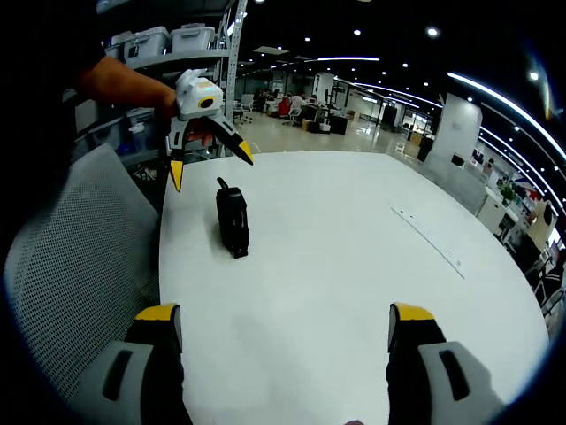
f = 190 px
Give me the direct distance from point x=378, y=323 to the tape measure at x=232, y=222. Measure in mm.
270
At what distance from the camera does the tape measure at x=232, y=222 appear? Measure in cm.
27.7
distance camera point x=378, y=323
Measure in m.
0.223
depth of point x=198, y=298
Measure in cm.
22.6
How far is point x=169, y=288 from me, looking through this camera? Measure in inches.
8.9
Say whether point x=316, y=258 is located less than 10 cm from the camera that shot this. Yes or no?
No.
